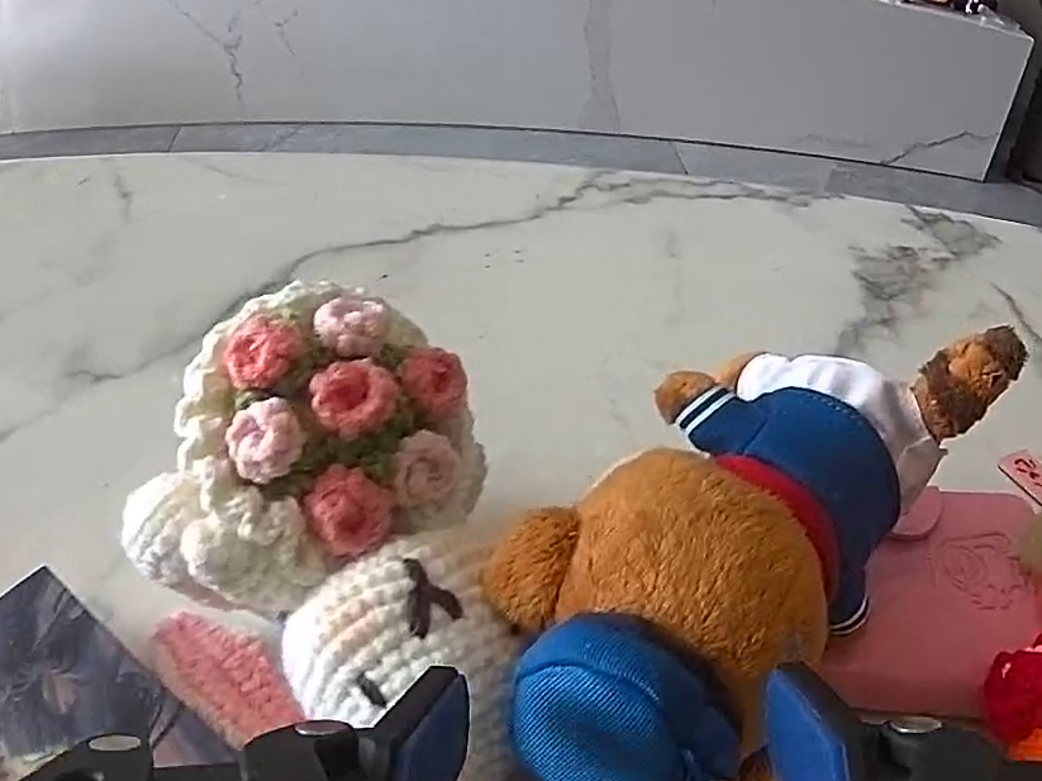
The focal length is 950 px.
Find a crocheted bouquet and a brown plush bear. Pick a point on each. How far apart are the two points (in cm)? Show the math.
Crocheted bouquet: at (326, 441), depth ≈ 18.0 cm
Brown plush bear: at (683, 553), depth ≈ 17.6 cm
Gap across the image ≈ 7.3 cm
Depth gap = 18.0 - 17.6 = 0.4 cm
Total distance = sqrt(gap across the image^2 + depth gap^2) = sqrt(7.3^2 + 0.4^2) = 7.3 cm
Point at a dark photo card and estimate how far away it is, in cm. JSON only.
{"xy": [24, 694], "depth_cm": 17.2}
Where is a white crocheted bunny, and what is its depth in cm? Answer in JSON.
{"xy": [391, 629], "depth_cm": 17.4}
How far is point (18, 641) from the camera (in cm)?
18.1
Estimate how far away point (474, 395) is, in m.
0.30
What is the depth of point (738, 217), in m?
0.43
